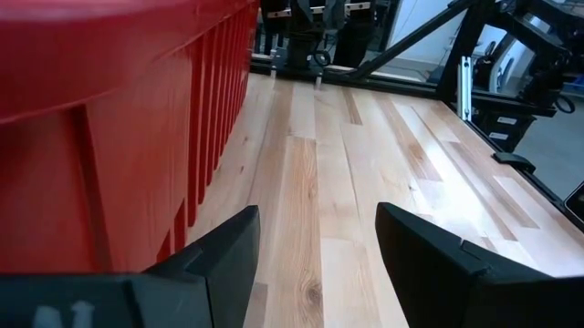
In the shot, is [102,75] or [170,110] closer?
[102,75]

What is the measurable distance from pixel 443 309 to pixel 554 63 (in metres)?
0.891

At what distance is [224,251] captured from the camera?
68 mm

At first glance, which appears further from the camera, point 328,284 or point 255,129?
point 255,129

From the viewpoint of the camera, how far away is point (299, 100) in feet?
1.952

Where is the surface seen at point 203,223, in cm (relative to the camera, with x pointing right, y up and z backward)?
(-8.6, -5.4, -28.0)

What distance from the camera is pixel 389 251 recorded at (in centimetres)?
9.5

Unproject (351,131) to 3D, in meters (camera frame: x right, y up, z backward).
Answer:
(0.098, 0.060, -0.504)

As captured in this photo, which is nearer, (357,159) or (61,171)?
(61,171)

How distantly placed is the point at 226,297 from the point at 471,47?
2.569 feet

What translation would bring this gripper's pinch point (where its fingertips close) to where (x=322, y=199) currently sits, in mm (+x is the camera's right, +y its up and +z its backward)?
(22, -19, -229)

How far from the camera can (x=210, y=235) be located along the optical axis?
3.03 inches

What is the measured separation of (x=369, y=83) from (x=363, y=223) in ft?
1.616

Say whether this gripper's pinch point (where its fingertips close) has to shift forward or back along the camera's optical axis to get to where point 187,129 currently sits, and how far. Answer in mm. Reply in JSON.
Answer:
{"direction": "forward", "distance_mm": 64}

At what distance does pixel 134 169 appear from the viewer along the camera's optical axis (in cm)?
11.0

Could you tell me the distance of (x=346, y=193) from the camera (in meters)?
0.356

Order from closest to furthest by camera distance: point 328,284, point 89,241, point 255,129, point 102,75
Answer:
1. point 102,75
2. point 89,241
3. point 328,284
4. point 255,129

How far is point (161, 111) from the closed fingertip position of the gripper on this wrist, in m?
0.082

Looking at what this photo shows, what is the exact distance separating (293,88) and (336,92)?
0.099 m

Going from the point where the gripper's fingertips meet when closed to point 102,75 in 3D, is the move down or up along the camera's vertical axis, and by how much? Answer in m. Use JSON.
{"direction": "up", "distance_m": 0.037}

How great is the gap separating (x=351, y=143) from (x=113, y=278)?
0.450 metres

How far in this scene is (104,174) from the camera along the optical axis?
88mm

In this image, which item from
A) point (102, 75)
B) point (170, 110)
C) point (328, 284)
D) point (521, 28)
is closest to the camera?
point (102, 75)

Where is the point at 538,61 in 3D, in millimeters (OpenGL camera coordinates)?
(594, 256, -710)

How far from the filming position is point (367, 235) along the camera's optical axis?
0.301 metres

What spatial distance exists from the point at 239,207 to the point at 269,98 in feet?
1.051

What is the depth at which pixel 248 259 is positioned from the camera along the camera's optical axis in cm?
8.5
